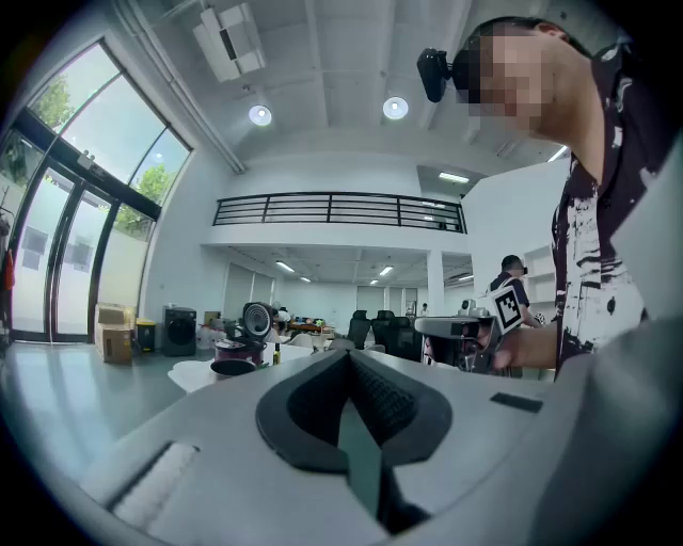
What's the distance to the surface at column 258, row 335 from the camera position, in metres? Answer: About 1.103 m from the camera.
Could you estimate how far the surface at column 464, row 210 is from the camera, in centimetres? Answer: It's about 312.8 cm away.
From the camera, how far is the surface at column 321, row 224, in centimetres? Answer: Looks like 321.0 cm.
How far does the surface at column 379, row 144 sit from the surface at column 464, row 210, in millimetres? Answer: My estimate is 2783 mm.
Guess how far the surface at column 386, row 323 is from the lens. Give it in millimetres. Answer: It's roughly 2542 mm from the lens.
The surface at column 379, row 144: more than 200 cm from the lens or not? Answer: Yep
